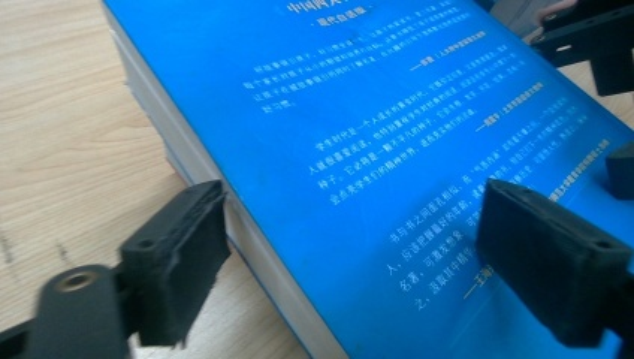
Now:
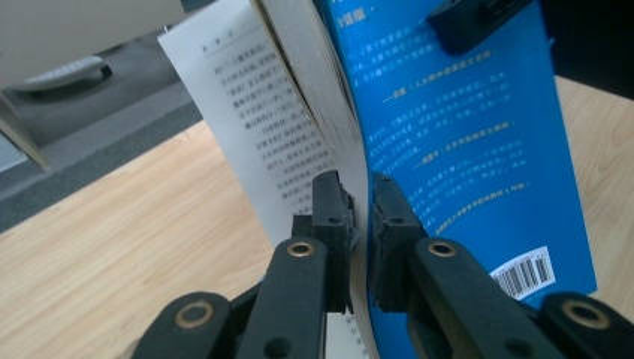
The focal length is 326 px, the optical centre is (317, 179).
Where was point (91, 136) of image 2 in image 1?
out of view
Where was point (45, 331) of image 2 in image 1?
out of view
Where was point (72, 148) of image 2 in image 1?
out of view
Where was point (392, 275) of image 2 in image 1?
on the gripper
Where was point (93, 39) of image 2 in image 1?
out of view
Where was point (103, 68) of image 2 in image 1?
out of view
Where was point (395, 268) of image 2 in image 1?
on the gripper
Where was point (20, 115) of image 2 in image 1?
out of view
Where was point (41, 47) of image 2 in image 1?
out of view
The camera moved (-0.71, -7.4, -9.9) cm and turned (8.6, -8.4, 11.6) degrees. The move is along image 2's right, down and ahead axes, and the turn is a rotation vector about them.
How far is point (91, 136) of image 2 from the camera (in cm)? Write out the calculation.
Match in image 1: out of view, so can't triangulate
Depth ~ 141.6 cm
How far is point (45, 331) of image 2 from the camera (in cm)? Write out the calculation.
Match in image 1: out of view, so can't triangulate
Depth ~ 30.7 cm
